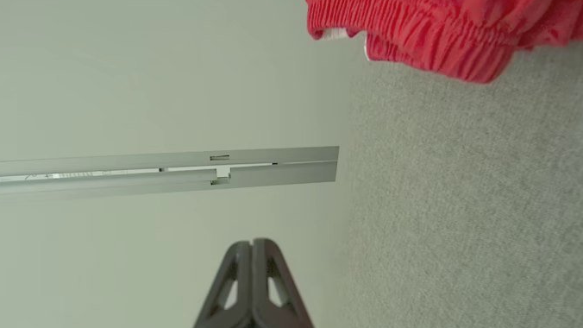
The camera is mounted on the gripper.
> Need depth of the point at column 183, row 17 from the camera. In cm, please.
It's about 67.3 cm away.
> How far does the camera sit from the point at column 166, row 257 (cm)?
Estimated at 85.4 cm.
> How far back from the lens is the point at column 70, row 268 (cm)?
I'd estimate 82.9 cm.
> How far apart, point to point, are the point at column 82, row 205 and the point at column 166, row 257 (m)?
That's roughly 0.199 m.
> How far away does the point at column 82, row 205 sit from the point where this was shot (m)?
Depth: 0.776 m.
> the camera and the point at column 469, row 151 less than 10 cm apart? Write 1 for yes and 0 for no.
0
